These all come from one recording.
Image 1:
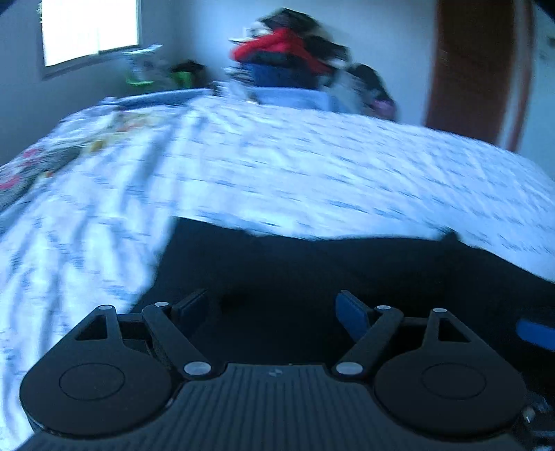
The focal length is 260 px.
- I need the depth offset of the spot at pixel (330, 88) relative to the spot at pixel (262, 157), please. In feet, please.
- Roughly 4.6 feet
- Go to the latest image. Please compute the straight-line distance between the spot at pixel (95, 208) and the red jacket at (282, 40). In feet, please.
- Roughly 7.0 feet
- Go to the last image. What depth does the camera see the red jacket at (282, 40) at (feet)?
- Roughly 5.6 feet
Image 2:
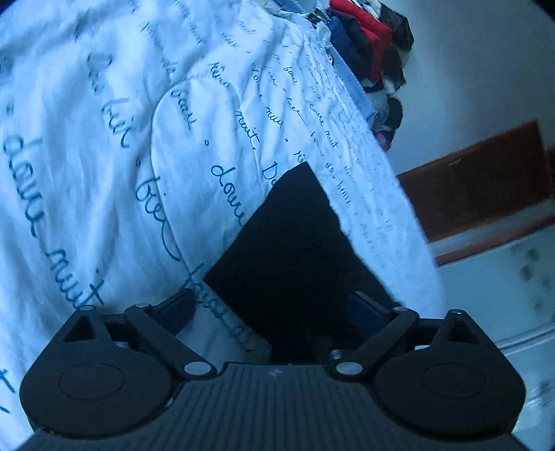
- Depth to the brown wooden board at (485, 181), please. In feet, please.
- Roughly 6.6 feet
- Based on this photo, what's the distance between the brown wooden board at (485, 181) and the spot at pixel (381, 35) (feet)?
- Roughly 6.0 feet
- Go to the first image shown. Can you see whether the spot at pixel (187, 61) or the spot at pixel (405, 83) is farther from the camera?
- The spot at pixel (187, 61)
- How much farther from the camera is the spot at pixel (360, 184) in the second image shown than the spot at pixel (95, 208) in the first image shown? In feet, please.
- 0.5 feet
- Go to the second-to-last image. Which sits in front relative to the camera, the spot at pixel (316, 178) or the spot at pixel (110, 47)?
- The spot at pixel (316, 178)
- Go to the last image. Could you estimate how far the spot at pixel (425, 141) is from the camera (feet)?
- Roughly 7.4 feet
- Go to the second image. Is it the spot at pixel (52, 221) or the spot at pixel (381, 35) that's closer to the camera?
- The spot at pixel (52, 221)
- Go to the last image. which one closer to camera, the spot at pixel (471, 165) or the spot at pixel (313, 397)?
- The spot at pixel (313, 397)
